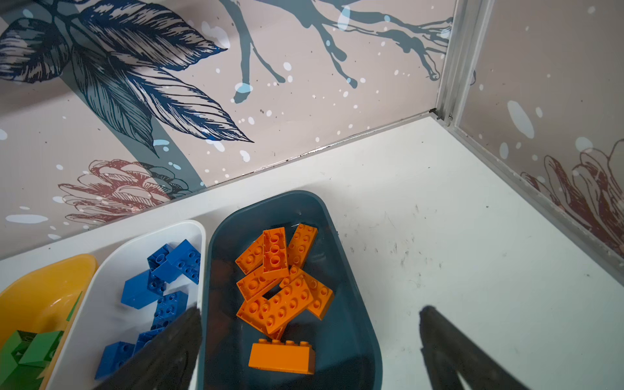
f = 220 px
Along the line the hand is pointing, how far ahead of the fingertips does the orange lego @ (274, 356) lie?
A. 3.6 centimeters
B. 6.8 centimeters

B. 6.8 centimeters

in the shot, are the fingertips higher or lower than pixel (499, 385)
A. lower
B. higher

B. higher

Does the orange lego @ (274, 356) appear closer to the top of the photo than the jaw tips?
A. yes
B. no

B. no

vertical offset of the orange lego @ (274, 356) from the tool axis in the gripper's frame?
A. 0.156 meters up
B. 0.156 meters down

B. 0.156 meters down

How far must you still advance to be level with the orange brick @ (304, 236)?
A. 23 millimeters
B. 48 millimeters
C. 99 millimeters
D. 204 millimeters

D. 204 millimeters

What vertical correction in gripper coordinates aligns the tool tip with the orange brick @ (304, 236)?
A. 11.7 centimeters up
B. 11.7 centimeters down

B. 11.7 centimeters down

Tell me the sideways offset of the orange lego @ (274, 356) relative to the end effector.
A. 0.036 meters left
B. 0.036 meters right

A. 0.036 meters left

